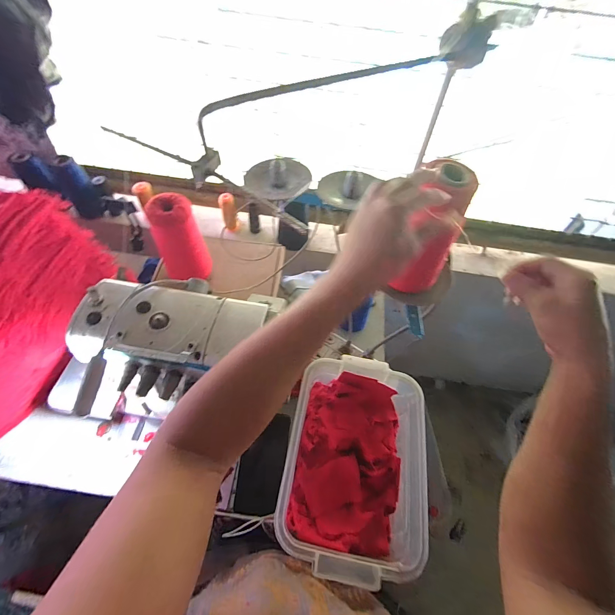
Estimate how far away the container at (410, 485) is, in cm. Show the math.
Endpoints: (351, 355), (351, 586)
True span: about 35.6 cm
Span in pixels = 586 - 355 = 231 px
Focal length: about 310 px
Depth = focal length * true span / span in pixels = 310 * 35.6 / 231 = 47.8 cm
